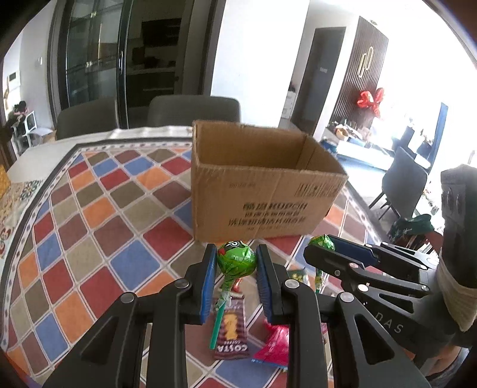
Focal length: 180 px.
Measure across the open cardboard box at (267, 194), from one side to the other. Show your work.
Actual size ≈ 20.4 cm
Edges: (266, 239), (271, 127)
Apparent size = √((271 - 266)² + (239 - 127)²) = 112 px
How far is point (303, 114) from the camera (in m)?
3.045
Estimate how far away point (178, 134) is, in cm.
56.9
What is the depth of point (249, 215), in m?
0.259
